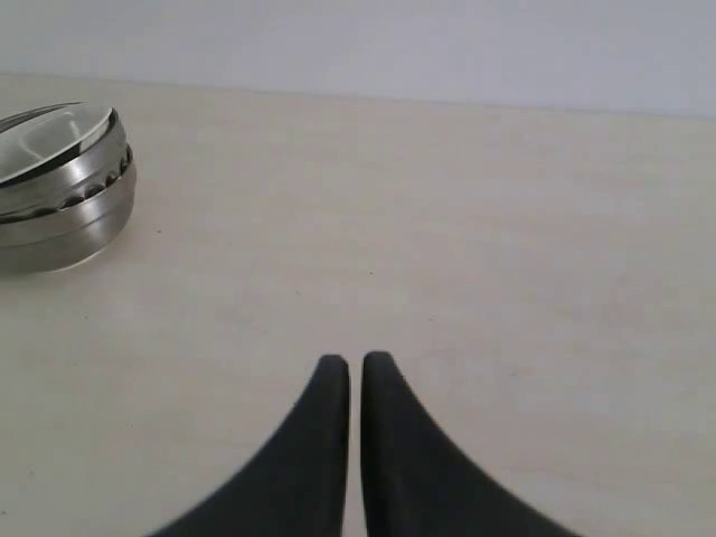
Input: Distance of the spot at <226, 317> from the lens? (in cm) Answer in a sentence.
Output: The estimated depth of the spot at <226, 317> from the camera is 37.2 cm.
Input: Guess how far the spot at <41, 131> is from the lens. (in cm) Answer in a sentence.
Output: The spot at <41, 131> sits 42.9 cm from the camera.
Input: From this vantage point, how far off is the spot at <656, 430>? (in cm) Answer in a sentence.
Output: From the viewpoint of this photo, the spot at <656, 430> is 30.4 cm away.
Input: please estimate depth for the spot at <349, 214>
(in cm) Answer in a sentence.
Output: Along the camera's viewing axis, the spot at <349, 214> is 46.9 cm out.
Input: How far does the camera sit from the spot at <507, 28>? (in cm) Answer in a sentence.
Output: From the lens, the spot at <507, 28> is about 58.9 cm away.
